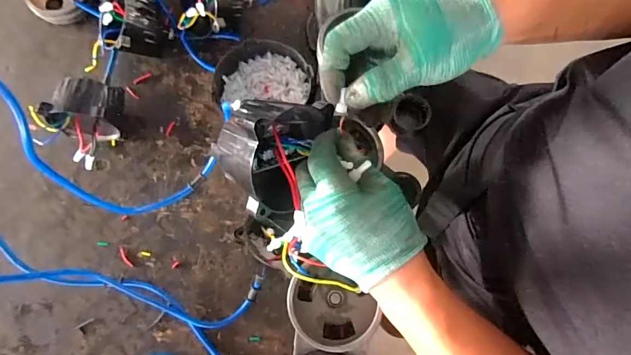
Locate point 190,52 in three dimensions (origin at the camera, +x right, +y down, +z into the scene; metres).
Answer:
(-0.200, -0.200, 0.615)

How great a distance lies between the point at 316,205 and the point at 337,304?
0.129 metres

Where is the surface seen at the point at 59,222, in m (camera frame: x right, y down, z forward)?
(-0.375, 0.065, 0.566)

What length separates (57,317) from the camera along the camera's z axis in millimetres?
532

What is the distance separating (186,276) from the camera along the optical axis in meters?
0.547

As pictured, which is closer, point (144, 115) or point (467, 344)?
point (467, 344)

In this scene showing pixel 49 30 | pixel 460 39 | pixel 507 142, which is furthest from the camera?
pixel 49 30

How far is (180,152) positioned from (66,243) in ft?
0.682

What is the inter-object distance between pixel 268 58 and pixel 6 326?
53.3 cm

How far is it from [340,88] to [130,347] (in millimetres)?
455

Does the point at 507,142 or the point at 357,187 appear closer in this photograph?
the point at 357,187

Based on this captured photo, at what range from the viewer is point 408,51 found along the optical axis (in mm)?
295

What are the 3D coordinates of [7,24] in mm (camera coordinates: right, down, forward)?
(-514, -255, 645)

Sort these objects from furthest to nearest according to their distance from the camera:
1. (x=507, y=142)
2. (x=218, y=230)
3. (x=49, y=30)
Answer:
(x=49, y=30) > (x=218, y=230) > (x=507, y=142)

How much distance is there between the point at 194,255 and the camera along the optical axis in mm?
553

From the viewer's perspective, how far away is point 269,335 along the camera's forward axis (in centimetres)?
52.9

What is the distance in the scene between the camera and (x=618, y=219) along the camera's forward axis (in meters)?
0.218

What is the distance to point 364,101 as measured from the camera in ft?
1.022

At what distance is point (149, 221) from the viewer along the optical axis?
1.854 feet

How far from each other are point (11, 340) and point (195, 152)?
35.6 cm

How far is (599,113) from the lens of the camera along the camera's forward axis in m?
0.253

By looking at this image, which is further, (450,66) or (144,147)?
(144,147)
